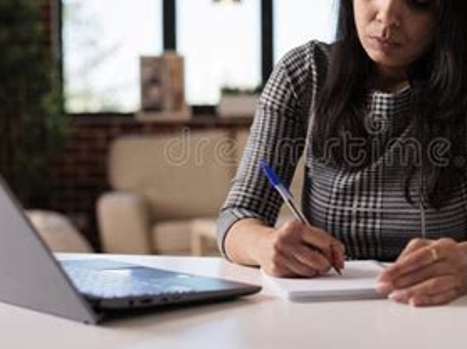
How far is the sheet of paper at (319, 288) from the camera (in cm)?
106.8
